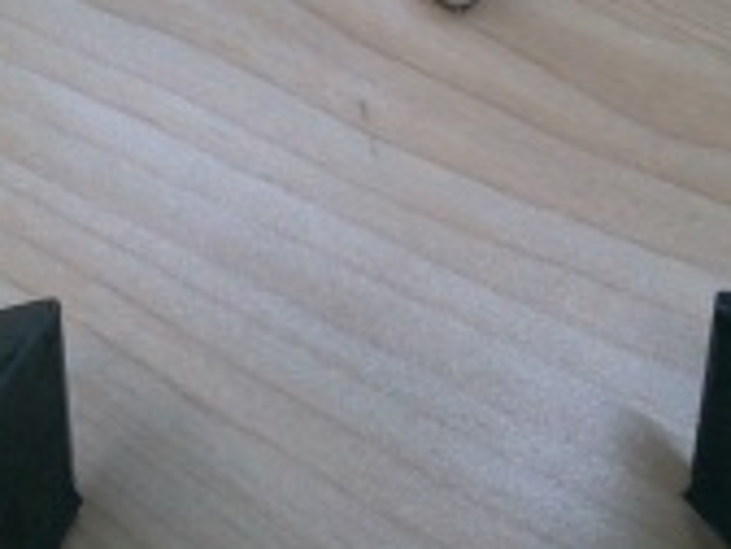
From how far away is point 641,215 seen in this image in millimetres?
128

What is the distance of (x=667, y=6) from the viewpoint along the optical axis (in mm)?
149

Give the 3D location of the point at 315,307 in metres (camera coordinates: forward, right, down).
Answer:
(0.118, -0.006, 0.004)

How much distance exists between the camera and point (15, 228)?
0.122 meters

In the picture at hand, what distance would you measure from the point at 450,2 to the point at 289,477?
0.253 feet

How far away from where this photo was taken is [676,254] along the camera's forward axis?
0.125 meters

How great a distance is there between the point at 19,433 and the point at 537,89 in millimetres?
91

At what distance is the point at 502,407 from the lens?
113 mm

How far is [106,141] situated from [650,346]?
77 millimetres

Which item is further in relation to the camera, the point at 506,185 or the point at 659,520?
the point at 506,185

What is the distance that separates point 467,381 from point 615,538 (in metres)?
0.024

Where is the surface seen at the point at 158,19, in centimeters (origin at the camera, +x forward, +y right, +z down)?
(14.2, -3.1, -3.8)

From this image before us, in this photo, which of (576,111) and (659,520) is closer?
(659,520)

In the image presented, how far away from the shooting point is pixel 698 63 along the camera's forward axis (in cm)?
14.3

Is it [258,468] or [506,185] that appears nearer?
[258,468]

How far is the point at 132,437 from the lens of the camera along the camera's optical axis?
0.108 meters

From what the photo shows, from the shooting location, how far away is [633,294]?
122mm

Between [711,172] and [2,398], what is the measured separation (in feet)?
0.327

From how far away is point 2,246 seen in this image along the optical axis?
121 mm

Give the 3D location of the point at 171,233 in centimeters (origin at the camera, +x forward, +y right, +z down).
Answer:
(12.3, -2.5, -0.5)
